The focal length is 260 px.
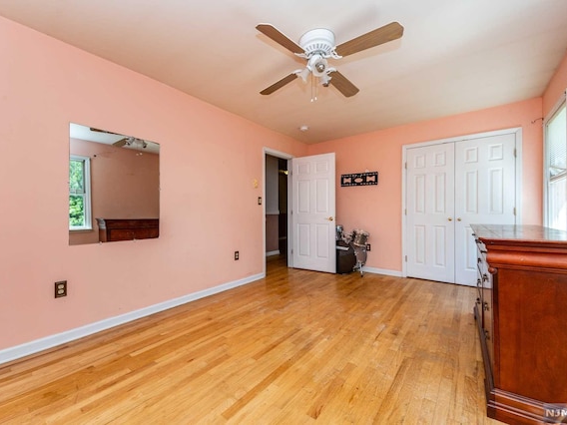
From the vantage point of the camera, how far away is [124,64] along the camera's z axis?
235 cm

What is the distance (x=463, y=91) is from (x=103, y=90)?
12.2 ft

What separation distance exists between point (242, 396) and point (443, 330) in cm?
185

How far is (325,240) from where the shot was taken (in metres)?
4.41

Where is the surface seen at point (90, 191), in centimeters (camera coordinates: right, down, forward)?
(-168, -19, 219)

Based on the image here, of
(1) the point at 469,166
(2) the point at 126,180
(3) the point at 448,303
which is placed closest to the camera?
(2) the point at 126,180

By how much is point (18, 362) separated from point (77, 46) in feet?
8.05

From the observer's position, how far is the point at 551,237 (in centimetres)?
142

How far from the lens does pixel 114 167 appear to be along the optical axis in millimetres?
2379

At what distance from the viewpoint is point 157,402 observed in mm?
1410

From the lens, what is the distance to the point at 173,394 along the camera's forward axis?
1.48 m

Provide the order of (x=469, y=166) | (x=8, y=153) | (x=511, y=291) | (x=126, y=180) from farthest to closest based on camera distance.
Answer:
(x=469, y=166)
(x=126, y=180)
(x=8, y=153)
(x=511, y=291)

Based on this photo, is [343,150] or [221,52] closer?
[221,52]

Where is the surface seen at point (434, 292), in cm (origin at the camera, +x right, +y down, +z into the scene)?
(191, 102, 343)

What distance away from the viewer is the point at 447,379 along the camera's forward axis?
169cm

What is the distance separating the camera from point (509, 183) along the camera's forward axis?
3459 mm

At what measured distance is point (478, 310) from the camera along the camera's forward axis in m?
2.42

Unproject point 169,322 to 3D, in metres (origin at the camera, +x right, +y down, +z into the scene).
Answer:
(-1.09, 1.04, 2.42)

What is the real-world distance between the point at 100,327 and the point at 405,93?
12.8 ft

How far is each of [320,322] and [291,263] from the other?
2.34 metres

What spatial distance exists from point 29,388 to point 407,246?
439 centimetres

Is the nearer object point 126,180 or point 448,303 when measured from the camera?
point 126,180

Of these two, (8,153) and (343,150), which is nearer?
(8,153)
